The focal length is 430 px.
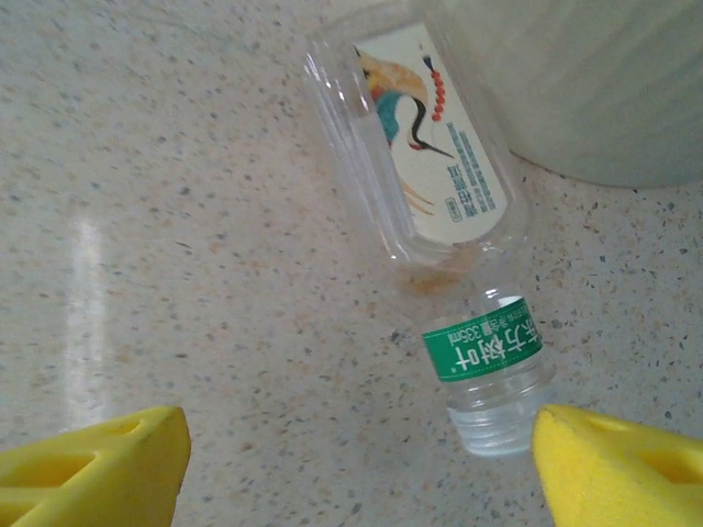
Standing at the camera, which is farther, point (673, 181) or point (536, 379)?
point (673, 181)

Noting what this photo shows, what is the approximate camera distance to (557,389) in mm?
188

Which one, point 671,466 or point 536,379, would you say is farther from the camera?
point 536,379

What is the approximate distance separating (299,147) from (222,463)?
0.14 meters

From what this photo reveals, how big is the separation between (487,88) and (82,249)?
18.7 cm

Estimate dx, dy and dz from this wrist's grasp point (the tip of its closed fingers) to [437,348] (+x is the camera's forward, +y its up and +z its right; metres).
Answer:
(0.058, 0.006, 0.028)

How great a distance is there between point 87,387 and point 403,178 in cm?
15.4

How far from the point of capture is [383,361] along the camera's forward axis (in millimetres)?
186

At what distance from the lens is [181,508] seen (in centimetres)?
17.2

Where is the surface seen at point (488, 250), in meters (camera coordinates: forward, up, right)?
(0.141, 0.006, 0.044)

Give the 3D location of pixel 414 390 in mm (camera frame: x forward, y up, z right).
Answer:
(185, -53, 26)

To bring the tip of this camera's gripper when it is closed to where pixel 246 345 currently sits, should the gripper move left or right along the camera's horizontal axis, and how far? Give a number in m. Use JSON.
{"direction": "left", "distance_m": 0.047}

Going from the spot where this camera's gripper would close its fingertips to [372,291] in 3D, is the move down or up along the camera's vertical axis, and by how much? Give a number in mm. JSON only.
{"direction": "up", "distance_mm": 24}

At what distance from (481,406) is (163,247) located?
0.478 ft

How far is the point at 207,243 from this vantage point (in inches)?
7.49

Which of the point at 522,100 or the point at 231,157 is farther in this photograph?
the point at 231,157

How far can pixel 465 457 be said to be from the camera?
7.15 inches

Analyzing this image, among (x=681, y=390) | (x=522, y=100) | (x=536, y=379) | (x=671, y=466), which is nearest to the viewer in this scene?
(x=671, y=466)

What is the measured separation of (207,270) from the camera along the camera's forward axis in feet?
0.62

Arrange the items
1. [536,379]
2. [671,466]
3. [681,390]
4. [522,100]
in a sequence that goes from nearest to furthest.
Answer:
[671,466], [536,379], [522,100], [681,390]

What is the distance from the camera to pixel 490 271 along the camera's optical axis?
14.4 cm

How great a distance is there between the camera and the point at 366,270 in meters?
0.19

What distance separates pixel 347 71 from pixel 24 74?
161 mm

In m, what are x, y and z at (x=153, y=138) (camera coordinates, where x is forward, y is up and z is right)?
(0.197, 0.059, -0.092)

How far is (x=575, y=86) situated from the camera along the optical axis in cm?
14.5

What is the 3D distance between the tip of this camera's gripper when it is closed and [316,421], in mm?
94

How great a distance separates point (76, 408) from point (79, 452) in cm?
13.0
